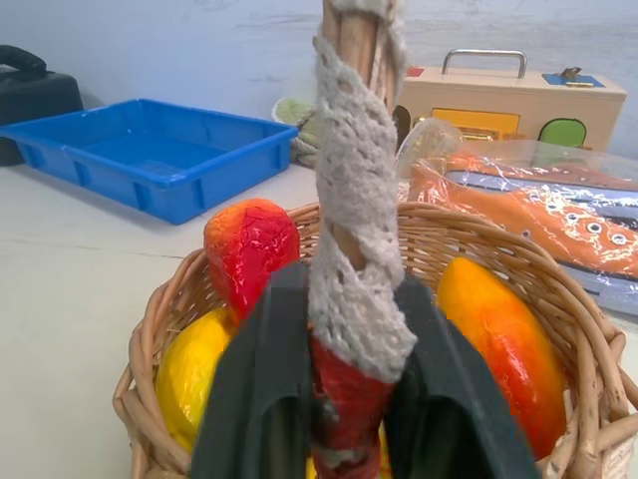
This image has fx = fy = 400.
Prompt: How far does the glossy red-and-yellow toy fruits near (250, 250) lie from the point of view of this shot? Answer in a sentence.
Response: The camera is separated from the glossy red-and-yellow toy fruits near (250, 250) by 18.4 centimetres.

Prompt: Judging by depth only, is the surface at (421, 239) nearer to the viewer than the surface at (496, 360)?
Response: no

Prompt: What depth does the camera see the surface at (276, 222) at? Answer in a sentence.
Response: The picture puts the surface at (276, 222) at a depth of 19.9 centimetres.

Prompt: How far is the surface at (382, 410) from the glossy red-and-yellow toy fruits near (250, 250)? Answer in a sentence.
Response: The vector from the surface at (382, 410) to the glossy red-and-yellow toy fruits near (250, 250) has a length of 12.9 centimetres.

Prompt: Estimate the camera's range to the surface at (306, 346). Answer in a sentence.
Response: The surface at (306, 346) appears at a camera distance of 6.0 centimetres.

